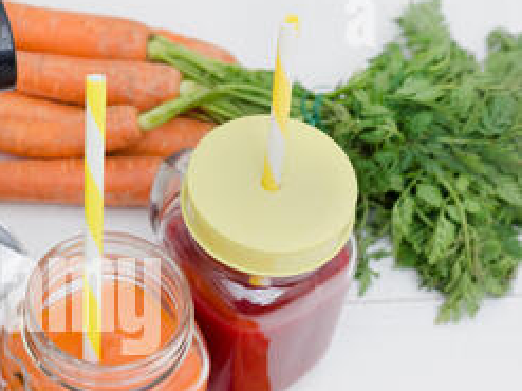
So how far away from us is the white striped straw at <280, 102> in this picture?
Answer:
75.2 centimeters.
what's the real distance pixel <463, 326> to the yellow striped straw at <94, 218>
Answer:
23.5 centimeters.
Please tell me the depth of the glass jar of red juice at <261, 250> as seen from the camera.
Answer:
76.4 centimeters.
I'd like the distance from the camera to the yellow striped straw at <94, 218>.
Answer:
72.5 centimeters.
